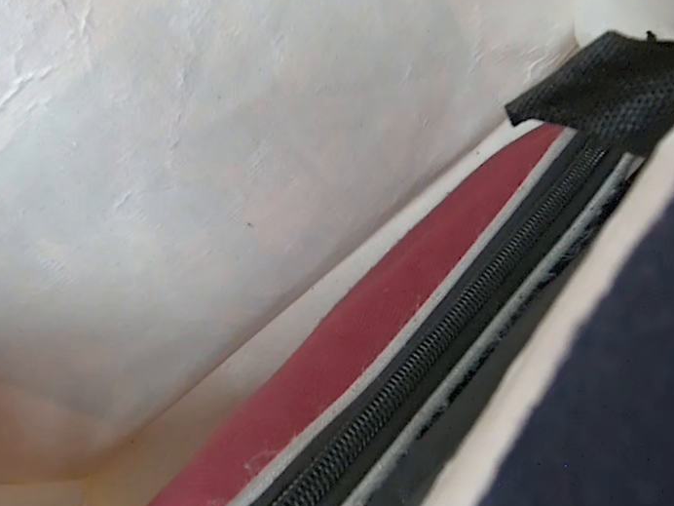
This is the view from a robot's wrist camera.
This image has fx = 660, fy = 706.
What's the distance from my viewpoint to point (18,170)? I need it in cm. 21.5 centimetres
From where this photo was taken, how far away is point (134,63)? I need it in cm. 21.3 centimetres
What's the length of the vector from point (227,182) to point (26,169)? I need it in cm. 7.3 centimetres
